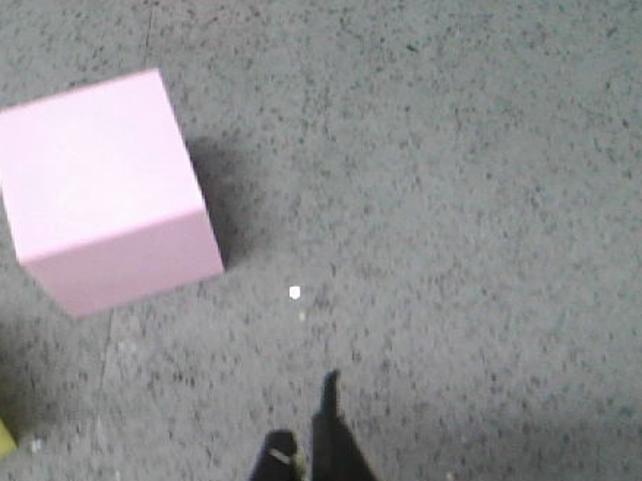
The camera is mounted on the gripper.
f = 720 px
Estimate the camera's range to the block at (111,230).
About 0.235 meters.
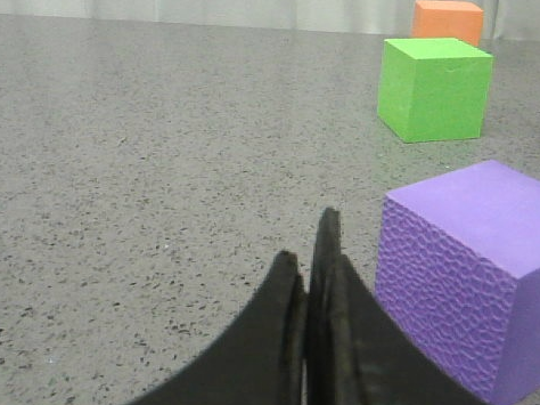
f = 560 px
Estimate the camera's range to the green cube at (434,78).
About 0.385 meters.
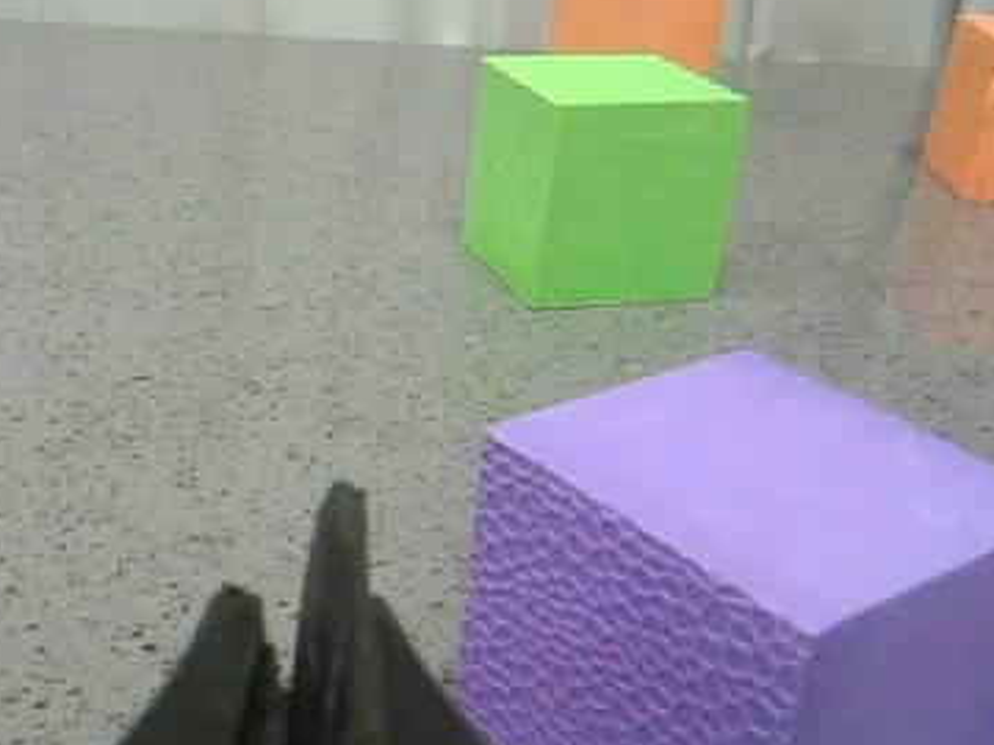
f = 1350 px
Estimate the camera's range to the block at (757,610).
About 0.167 meters.
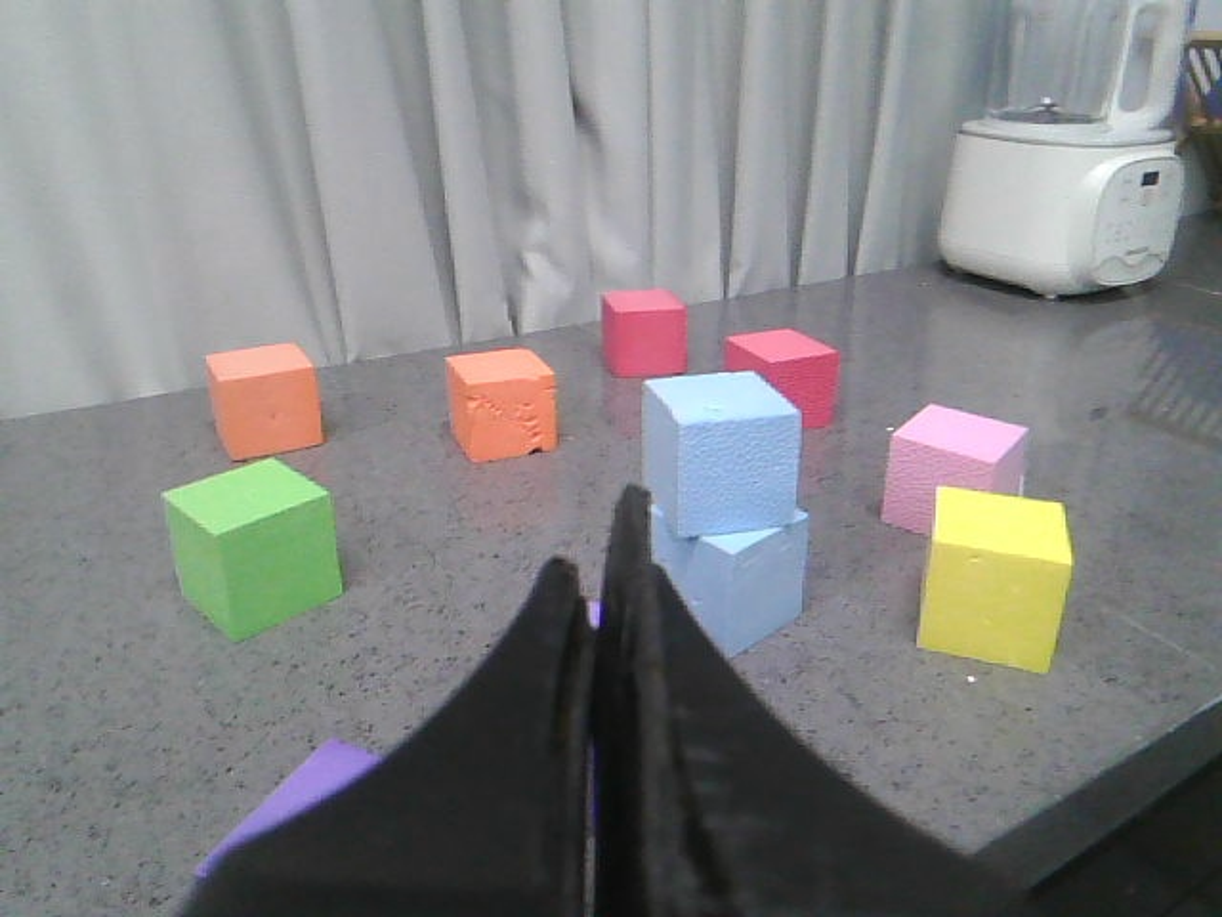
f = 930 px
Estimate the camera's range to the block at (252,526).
About 0.450 meters.
